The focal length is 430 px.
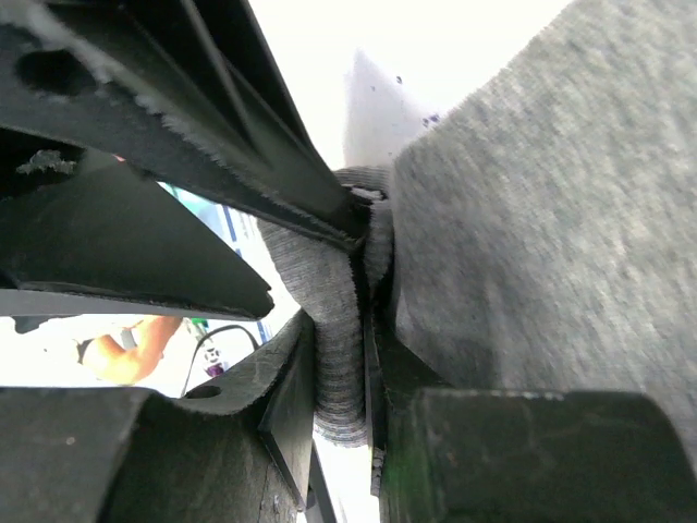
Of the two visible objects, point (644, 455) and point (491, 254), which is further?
point (491, 254)

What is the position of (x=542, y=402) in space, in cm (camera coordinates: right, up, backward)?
(1.4, -1.1, -3.3)

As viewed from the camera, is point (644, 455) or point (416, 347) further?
point (416, 347)

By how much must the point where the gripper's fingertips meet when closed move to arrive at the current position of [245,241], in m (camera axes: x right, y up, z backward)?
(-0.078, 0.032, -0.170)

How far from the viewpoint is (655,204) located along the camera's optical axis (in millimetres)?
68

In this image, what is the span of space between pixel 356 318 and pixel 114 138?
0.077 metres

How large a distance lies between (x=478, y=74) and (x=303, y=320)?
0.258ft

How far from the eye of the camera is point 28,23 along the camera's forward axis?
5.3 centimetres

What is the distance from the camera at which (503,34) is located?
8.4 cm

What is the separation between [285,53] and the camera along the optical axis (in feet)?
0.563

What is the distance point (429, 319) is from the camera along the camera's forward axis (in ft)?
0.397

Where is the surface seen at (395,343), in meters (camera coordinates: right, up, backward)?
(0.009, -0.021, -0.104)

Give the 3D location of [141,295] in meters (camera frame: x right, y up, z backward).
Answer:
(-0.058, -0.010, -0.113)

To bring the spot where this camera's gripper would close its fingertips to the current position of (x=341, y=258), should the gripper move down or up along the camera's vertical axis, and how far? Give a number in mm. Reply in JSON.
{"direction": "up", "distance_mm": 19}

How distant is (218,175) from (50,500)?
0.066m

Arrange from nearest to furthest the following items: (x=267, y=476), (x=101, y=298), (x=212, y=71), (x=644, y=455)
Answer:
1. (x=644, y=455)
2. (x=267, y=476)
3. (x=212, y=71)
4. (x=101, y=298)

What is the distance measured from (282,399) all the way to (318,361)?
50mm

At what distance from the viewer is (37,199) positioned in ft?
0.350

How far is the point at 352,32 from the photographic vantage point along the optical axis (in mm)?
127

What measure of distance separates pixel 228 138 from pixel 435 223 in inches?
2.22

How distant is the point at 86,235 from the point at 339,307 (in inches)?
2.74

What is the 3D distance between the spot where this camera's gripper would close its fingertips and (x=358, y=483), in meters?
0.158

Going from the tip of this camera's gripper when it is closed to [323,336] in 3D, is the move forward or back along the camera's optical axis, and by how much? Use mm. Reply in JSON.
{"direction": "back", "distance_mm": 25}

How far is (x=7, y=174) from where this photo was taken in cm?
10.6

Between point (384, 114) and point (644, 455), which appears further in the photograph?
point (384, 114)

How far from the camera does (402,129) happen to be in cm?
12.1

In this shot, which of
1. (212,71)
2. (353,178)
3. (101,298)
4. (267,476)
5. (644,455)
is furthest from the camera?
(353,178)
